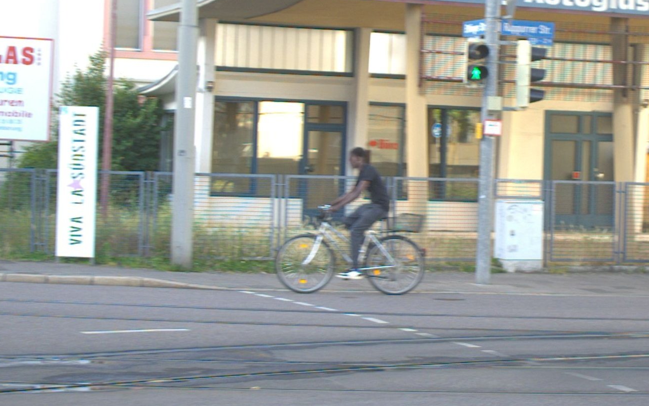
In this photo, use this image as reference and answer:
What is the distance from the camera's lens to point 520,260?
24142 millimetres

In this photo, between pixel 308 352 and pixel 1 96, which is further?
pixel 1 96

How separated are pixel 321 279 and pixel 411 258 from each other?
1102 mm

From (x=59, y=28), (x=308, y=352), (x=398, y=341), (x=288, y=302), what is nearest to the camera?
(x=308, y=352)

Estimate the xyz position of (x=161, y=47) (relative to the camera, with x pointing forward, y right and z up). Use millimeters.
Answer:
(42163, -4022, 3808)

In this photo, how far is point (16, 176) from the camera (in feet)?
136

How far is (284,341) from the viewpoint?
47.0 feet

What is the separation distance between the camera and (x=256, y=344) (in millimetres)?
13960

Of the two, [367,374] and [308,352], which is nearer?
[367,374]

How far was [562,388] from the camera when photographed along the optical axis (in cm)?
1189

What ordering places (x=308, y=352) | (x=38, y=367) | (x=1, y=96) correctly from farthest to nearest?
(x=1, y=96) > (x=308, y=352) > (x=38, y=367)

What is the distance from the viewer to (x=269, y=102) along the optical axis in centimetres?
3529

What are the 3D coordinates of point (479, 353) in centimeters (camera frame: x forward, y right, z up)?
(1385, 125, -121)

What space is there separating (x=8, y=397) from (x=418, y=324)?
6.08 m

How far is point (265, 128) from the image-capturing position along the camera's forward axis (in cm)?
3534

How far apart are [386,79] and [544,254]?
1224 cm

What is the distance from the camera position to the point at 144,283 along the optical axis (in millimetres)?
20933

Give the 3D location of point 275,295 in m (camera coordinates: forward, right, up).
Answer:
(19.72, -0.56, -1.06)

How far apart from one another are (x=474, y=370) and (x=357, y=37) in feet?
76.3

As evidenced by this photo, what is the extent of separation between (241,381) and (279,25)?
23.7m

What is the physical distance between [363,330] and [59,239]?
8968 millimetres

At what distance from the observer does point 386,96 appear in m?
36.1

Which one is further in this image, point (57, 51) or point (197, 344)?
point (57, 51)
